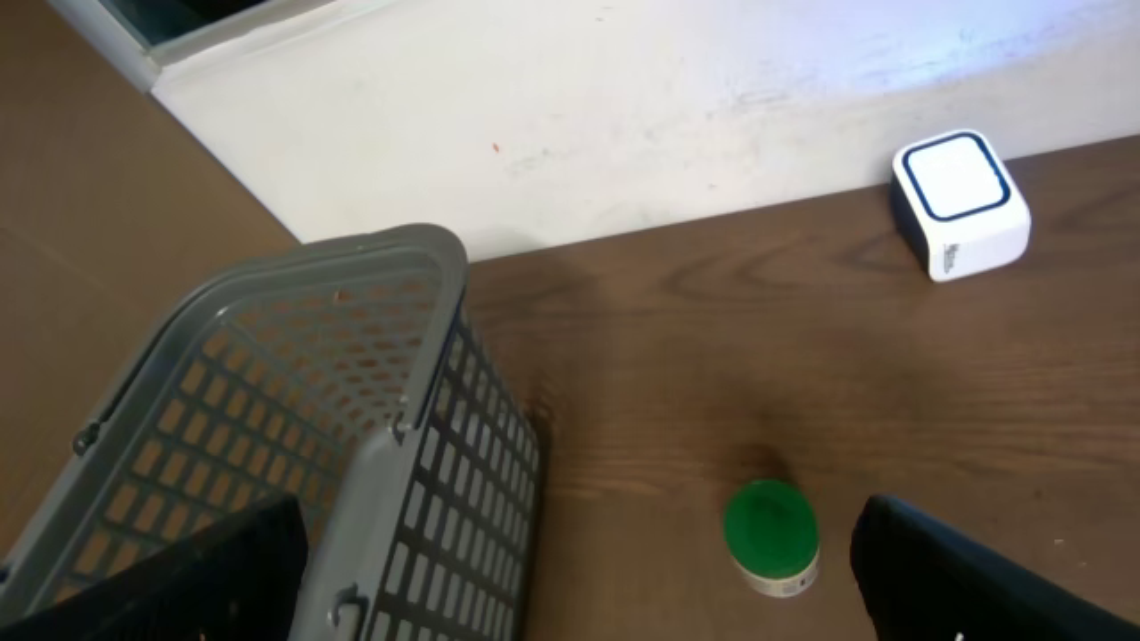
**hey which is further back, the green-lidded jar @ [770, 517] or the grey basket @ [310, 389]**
the grey basket

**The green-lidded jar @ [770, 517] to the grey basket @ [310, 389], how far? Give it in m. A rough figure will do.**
0.44m

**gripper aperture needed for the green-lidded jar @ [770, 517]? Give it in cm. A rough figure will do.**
6cm

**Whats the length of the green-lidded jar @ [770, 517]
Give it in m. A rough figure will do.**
0.09m

